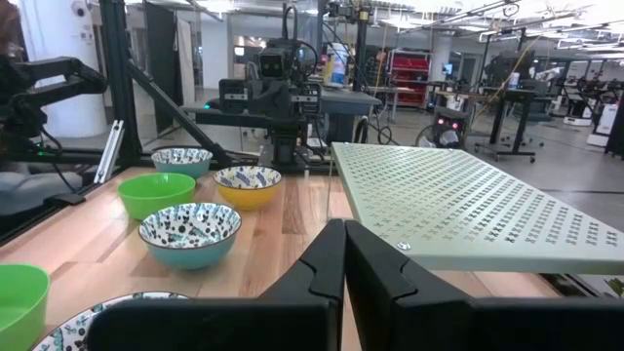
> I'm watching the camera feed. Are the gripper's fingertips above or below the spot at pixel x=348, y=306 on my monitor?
above
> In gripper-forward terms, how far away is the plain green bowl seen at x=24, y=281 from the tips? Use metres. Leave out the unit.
0.155
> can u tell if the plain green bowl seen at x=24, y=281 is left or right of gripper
left
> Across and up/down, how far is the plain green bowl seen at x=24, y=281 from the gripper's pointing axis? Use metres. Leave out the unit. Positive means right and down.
(-0.292, 0.146)
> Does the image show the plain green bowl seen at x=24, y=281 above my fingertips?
no
